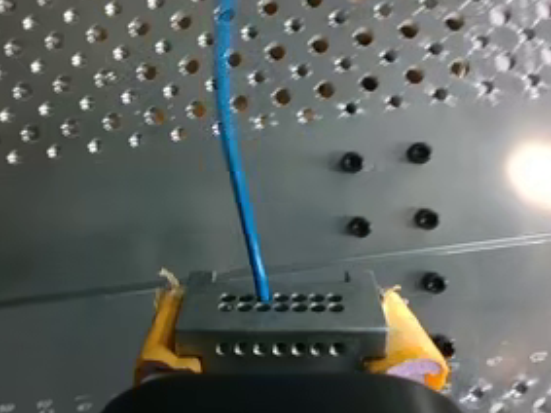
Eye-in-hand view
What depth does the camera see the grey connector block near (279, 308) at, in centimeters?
11.5 centimeters.
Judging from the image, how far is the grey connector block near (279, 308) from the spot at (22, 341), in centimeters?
21.8 centimeters.
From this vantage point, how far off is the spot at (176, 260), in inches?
11.0 inches.
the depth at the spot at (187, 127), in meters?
0.275 meters.
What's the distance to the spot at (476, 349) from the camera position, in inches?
10.7 inches.
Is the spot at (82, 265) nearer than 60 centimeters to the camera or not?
Yes.
